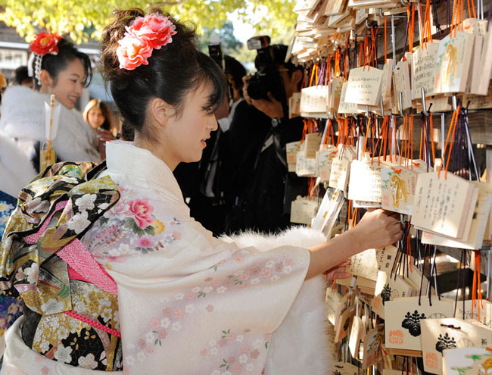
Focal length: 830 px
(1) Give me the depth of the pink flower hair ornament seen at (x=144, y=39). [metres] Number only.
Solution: 1.56
